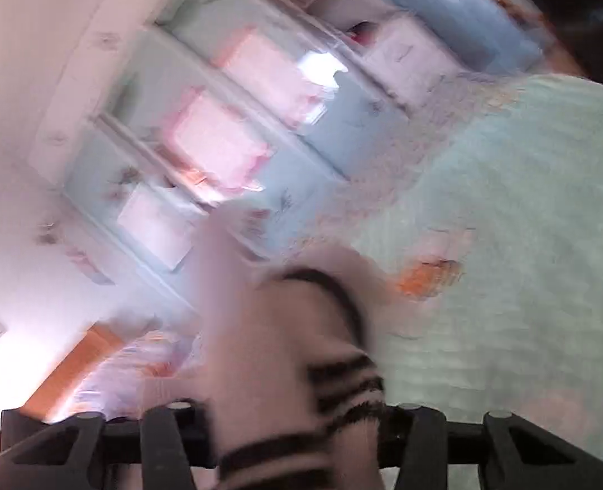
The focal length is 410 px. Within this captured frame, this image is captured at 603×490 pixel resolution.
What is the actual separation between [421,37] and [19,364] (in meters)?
2.776

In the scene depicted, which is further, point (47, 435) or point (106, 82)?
point (106, 82)

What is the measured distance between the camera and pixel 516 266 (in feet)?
0.759

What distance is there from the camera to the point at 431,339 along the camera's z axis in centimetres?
25.7

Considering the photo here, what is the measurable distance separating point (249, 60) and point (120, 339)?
1.821 metres

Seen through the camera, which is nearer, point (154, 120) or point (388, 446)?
point (388, 446)

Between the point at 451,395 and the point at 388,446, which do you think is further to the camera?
the point at 451,395

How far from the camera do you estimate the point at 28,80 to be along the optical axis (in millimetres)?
2232

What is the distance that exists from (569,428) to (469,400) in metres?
0.064

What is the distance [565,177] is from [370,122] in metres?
2.022

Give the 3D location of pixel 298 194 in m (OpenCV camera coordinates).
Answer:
(-0.017, -0.290, 2.352)

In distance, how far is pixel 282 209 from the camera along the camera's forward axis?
2.396 metres

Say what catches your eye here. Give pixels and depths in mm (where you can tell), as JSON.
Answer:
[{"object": "bedspread", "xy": [577, 259], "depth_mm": 187}, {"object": "striped sock", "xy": [292, 371]}]

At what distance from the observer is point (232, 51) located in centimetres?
212.0

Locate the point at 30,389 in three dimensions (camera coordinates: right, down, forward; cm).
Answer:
(-141.7, 72.0, 172.6)

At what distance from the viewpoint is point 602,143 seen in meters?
0.229

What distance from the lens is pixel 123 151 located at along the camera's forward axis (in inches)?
93.92

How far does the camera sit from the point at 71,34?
2104 millimetres
